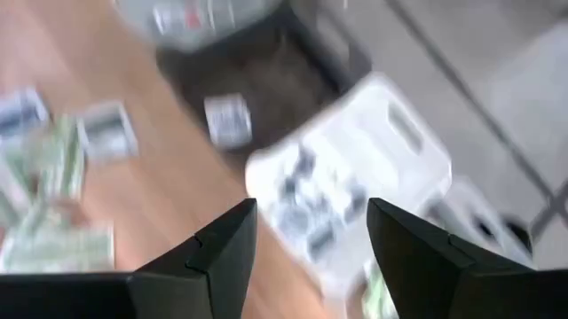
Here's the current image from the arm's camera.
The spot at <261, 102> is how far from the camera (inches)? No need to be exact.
14
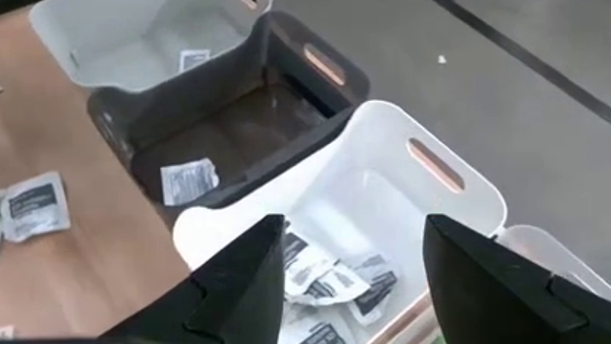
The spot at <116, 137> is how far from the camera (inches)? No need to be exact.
16
